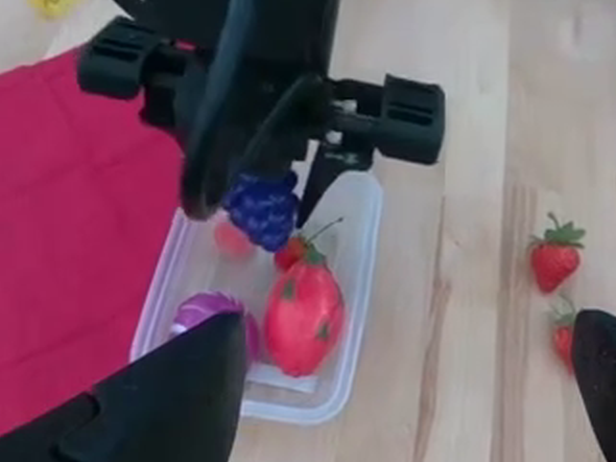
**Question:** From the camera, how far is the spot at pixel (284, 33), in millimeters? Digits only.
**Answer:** 205

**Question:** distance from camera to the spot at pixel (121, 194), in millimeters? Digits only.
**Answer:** 447

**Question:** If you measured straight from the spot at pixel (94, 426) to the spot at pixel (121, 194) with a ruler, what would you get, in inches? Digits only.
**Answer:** 15.7

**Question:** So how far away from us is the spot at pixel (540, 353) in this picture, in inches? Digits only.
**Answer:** 16.0

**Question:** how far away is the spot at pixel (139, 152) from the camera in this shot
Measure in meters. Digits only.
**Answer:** 0.466

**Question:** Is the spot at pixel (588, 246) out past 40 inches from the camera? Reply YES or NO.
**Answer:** NO.

